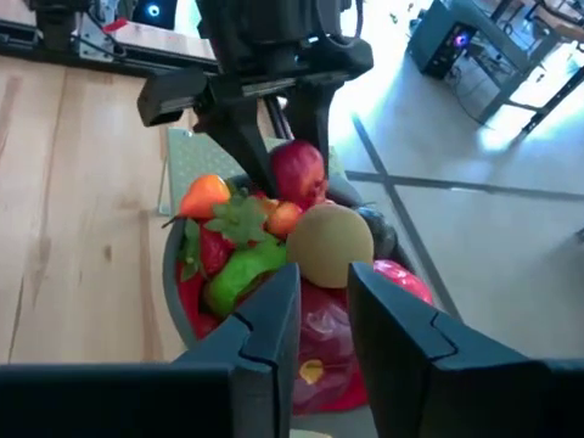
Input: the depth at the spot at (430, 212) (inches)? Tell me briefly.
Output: About 87.4 inches from the camera.
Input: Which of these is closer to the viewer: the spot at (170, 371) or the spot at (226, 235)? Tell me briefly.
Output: I'd say the spot at (170, 371).
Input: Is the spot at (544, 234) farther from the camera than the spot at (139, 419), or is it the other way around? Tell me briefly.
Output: The spot at (544, 234) is more distant.
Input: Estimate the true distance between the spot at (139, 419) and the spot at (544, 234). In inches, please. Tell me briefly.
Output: Just about 115.5 inches.
